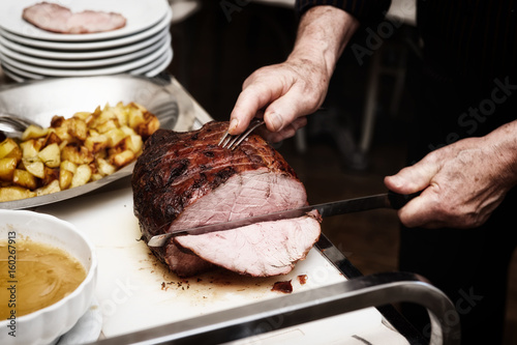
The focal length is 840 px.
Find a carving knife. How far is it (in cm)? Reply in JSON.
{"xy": [296, 212], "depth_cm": 99.9}
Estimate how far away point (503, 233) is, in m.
1.277
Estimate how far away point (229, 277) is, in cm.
100.0
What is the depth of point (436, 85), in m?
1.287
